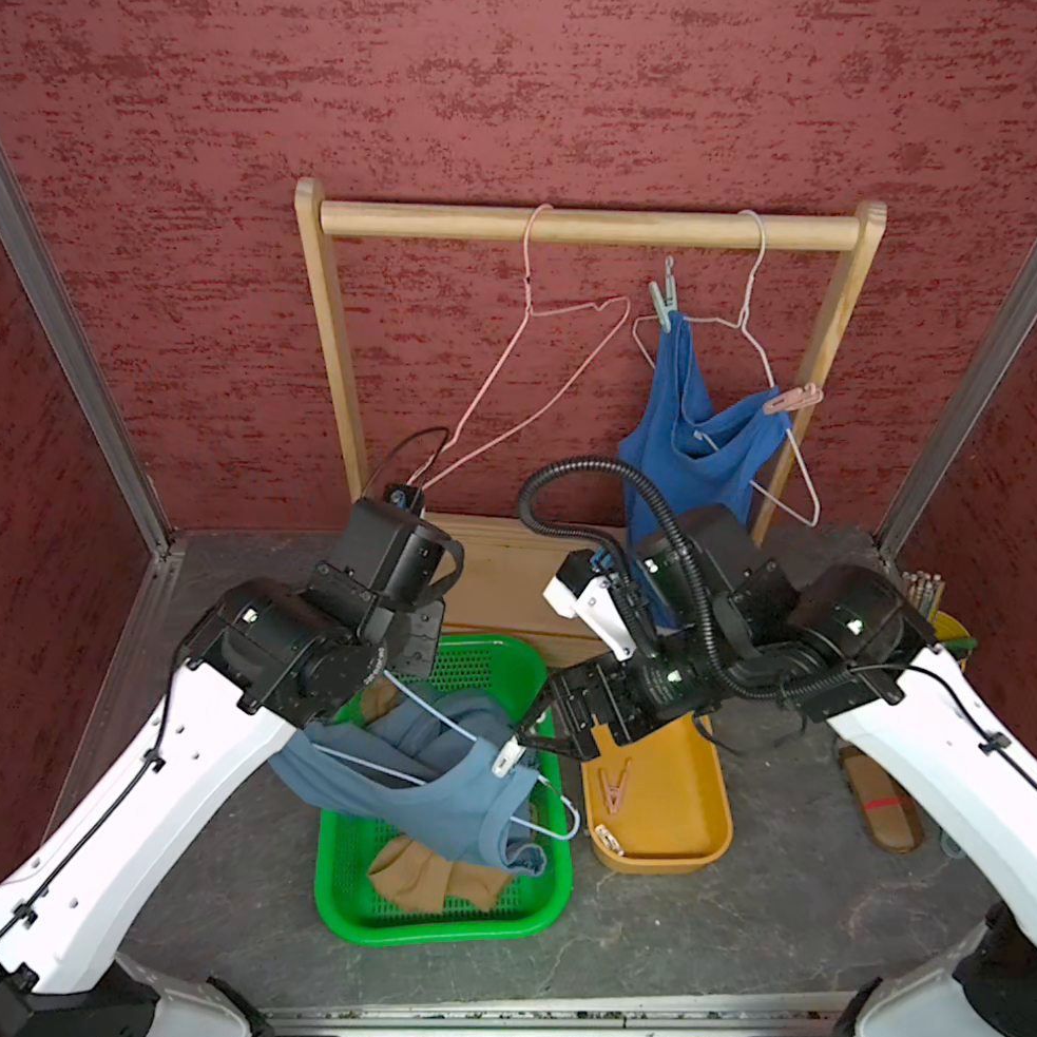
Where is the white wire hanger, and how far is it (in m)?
(813, 521), 0.744 m
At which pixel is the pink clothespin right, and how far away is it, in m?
(797, 398), 0.727 m
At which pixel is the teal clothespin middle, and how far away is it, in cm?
(667, 308), 86.6 cm
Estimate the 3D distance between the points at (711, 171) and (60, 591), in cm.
93.2
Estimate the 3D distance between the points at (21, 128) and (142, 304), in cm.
20.8
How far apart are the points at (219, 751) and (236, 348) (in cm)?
74.7
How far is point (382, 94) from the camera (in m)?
0.777
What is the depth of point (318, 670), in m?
0.435
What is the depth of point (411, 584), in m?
0.504
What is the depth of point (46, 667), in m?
0.948
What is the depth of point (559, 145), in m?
0.813
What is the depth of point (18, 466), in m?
0.903
